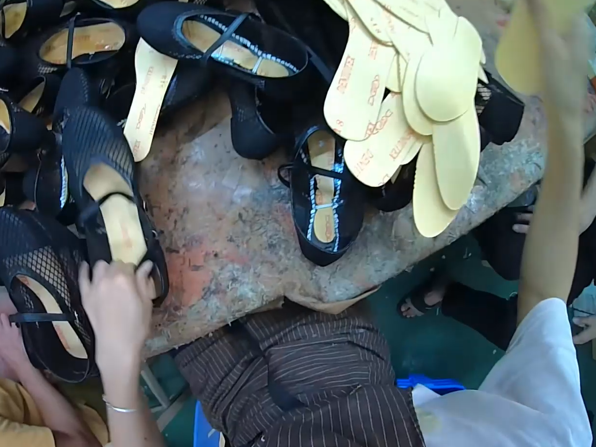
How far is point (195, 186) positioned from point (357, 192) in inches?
9.12

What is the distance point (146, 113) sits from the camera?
1.142ft

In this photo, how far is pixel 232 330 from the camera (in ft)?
1.628

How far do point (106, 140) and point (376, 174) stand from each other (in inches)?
11.88

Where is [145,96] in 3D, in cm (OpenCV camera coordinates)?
(-20.2, -18.0, 34.6)

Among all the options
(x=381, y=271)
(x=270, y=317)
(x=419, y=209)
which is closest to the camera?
(x=419, y=209)

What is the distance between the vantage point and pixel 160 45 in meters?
0.304

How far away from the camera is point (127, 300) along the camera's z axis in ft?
0.895

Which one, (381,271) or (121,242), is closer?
(121,242)

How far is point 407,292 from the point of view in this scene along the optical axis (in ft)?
3.489

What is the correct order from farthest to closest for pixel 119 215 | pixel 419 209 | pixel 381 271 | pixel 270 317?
1. pixel 270 317
2. pixel 381 271
3. pixel 119 215
4. pixel 419 209

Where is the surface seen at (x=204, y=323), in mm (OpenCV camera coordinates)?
(-136, 150, 414)

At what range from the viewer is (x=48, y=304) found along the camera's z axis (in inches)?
10.70

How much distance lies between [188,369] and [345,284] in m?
0.327

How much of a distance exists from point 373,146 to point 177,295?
34.2 cm

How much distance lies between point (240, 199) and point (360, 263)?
0.191 m

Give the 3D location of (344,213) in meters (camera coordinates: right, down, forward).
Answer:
(0.062, -0.013, 0.399)

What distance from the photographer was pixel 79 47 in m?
0.327

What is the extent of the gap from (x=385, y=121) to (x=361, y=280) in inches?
8.65

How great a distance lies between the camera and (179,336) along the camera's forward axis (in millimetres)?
415

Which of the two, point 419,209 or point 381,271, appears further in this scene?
point 381,271

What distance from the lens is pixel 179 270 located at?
417 mm
